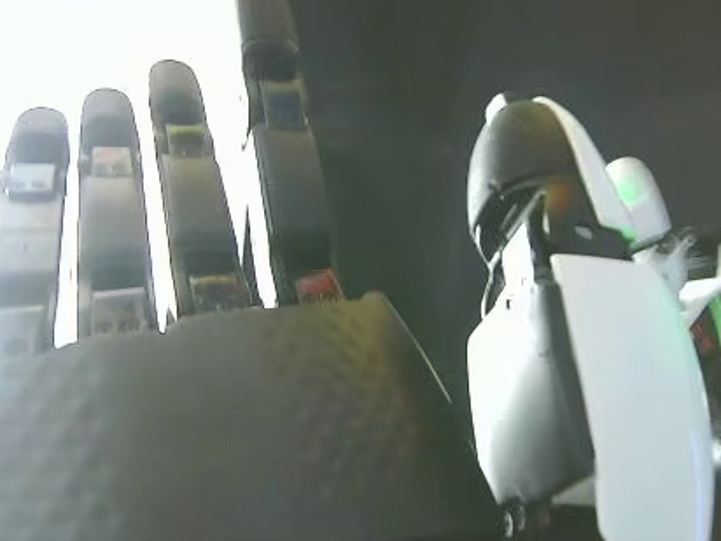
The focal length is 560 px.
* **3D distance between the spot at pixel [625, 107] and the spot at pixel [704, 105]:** 9.2 centimetres
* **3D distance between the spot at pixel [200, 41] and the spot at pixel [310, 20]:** 16.1 centimetres
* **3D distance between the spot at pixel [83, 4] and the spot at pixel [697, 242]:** 53.9 centimetres
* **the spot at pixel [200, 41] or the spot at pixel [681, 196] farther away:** the spot at pixel [681, 196]
